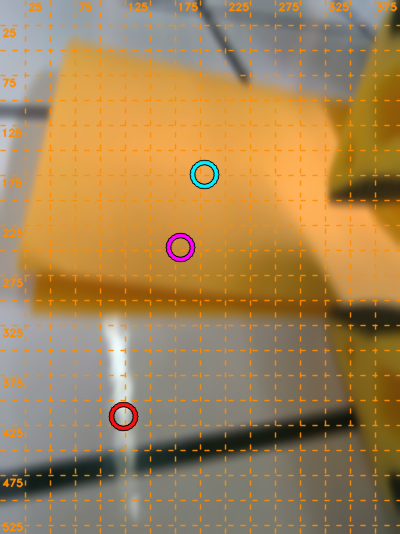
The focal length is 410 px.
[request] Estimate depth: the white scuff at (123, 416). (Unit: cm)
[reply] Looks like 7.0 cm.
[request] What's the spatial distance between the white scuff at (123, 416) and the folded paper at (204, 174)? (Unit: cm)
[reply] Approximately 6.8 cm.
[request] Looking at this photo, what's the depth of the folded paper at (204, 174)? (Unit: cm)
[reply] Maybe 11.3 cm.
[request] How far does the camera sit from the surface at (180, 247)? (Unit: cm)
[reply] The camera is 9.5 cm from the surface at (180, 247).
